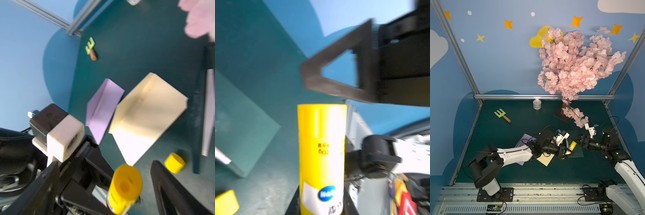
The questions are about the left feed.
In the left-right direction, the loose yellow cap at <174, 165> is displaced from the claw by thirteen centimetres to the right.
From the fingertips, the distance to the dark green envelope at <197, 111> comes to twenty-three centimetres.
The side-to-side move that centers the gripper on the cream envelope at <147, 115> is eleven centimetres to the right.
